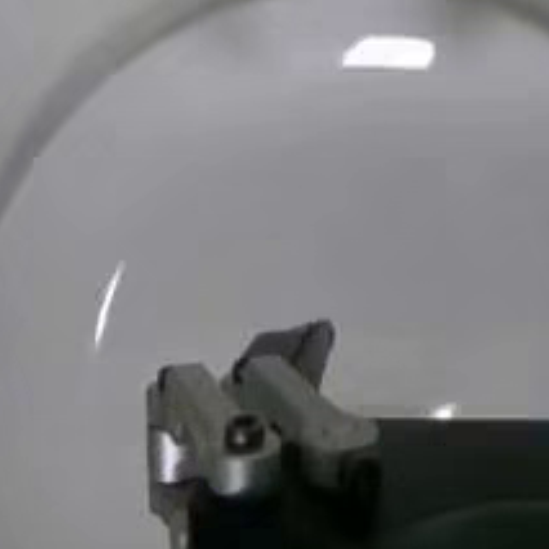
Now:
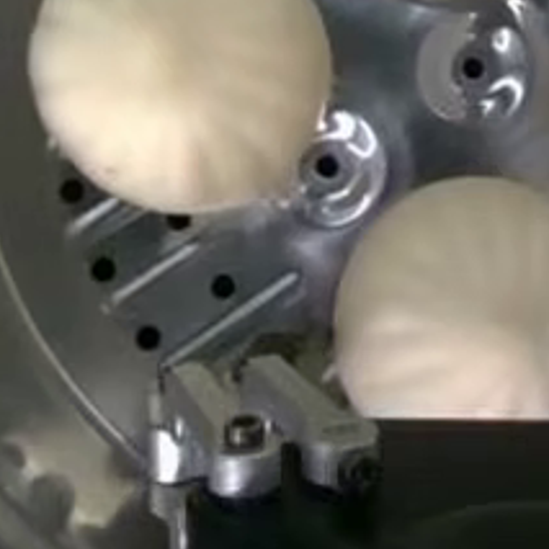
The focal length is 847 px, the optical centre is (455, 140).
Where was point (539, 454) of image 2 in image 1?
on the gripper
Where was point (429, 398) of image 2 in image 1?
out of view
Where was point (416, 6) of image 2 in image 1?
out of view
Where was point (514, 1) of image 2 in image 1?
out of view
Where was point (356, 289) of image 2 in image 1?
out of view
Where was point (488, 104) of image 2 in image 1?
out of view
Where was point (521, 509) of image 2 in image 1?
on the gripper
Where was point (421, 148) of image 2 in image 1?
out of view
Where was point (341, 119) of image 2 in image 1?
out of view
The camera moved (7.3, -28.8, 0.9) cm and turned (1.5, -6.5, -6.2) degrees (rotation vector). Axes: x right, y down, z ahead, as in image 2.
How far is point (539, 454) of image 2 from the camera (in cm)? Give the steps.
In image 1: it moves with the camera, so can't triangulate
Depth by eye ~ 15.5 cm
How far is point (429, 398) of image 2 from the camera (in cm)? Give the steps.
In image 1: out of view, so can't triangulate
Depth by eye ~ 23.1 cm
